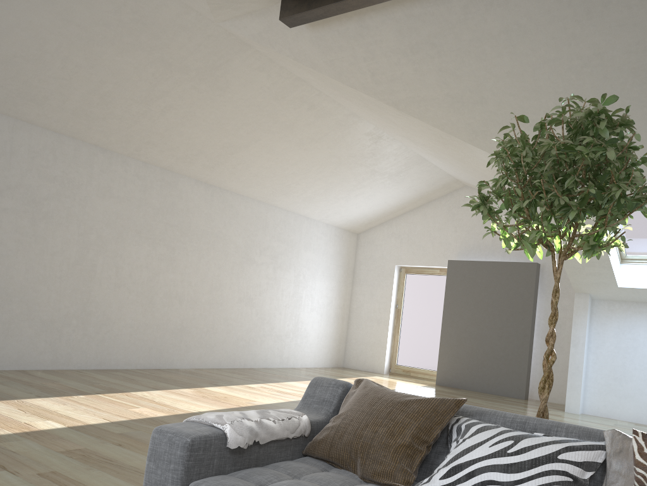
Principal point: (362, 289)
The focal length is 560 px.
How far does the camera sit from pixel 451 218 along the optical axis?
10512 millimetres

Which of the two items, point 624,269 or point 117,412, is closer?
point 117,412

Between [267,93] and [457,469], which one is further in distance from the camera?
[267,93]

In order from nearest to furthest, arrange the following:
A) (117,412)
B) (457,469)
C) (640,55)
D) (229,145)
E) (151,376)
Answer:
(457,469) < (640,55) < (117,412) < (151,376) < (229,145)

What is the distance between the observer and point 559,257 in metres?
2.46

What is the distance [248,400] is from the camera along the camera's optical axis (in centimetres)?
596

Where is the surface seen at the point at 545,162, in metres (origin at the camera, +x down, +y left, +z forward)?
(-0.55, -0.79, 2.42)

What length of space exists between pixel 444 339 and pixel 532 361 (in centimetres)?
154

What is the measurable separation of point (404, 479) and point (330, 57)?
4.55m

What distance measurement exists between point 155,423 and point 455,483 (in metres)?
3.29

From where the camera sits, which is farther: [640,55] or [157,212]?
[157,212]

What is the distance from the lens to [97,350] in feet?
23.3

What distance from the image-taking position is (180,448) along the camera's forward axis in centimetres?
179

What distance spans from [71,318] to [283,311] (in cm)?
377

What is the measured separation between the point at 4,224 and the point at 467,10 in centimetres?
528

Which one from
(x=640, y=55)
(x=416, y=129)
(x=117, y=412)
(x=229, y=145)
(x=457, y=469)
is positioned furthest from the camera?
(x=229, y=145)

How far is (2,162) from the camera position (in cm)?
610

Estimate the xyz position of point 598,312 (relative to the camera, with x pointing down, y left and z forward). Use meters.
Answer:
(0.33, -3.41, 8.09)

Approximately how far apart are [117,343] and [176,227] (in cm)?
181

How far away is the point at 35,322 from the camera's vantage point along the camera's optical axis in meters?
6.47

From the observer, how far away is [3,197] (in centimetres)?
612

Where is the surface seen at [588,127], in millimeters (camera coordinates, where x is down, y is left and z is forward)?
(-609, -851, 2110)

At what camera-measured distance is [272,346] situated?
974 cm
